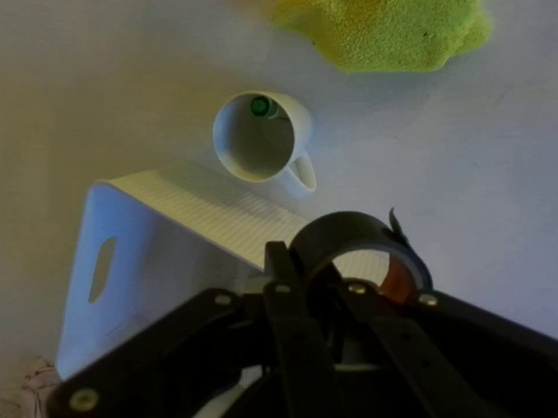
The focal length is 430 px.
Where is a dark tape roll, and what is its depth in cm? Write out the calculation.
Pixel: (341, 233)
Edge pixels: (289, 248), (412, 249)
Size in pixels = sqrt((412 - 289)^2 + (249 - 248)^2) = 123 px
Actual size: about 4.3 cm
Depth = focal length * actual size / size in pixels = 430 * 4.3 / 123 = 15.0 cm
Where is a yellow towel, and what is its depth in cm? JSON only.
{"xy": [375, 35], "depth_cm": 35.4}
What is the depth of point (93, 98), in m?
0.594
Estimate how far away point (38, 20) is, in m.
0.598
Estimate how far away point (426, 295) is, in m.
0.122
